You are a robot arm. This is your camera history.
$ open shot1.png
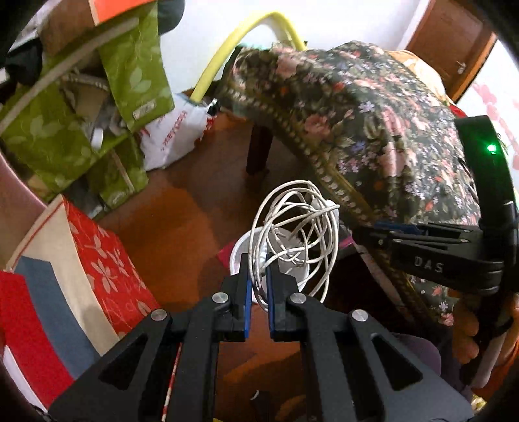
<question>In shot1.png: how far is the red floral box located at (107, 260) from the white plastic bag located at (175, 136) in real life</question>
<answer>Approximately 49 centimetres.</answer>
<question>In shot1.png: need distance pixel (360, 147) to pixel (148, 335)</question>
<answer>Somewhere around 35 centimetres.</answer>
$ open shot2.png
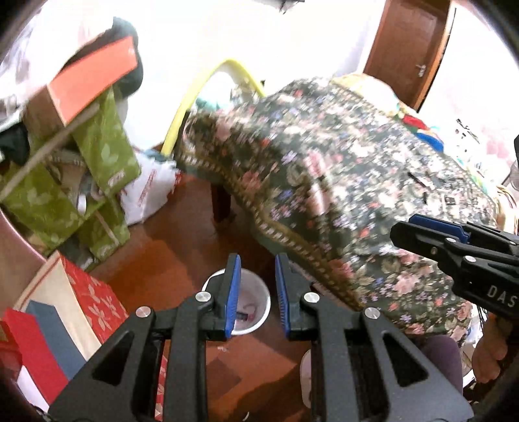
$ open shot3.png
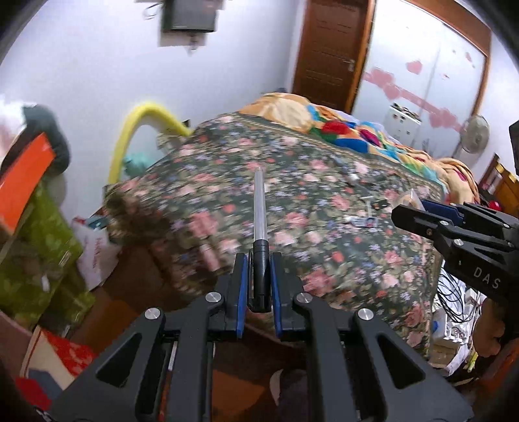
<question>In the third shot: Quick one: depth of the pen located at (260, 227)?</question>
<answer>It's about 13 centimetres away.</answer>
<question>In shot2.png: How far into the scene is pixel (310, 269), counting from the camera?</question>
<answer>Approximately 43 centimetres.</answer>
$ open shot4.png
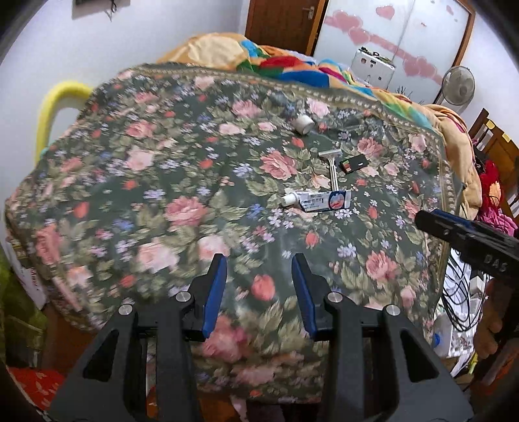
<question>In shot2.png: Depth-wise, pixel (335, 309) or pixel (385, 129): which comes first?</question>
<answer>Should be pixel (335, 309).</answer>
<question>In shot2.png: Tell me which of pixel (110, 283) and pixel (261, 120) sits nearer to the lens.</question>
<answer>The nearer one is pixel (261, 120).</answer>
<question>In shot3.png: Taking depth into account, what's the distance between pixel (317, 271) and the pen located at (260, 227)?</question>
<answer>Around 29 centimetres.</answer>
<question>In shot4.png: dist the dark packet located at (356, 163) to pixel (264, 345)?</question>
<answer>Roughly 33 centimetres in a straight line.</answer>
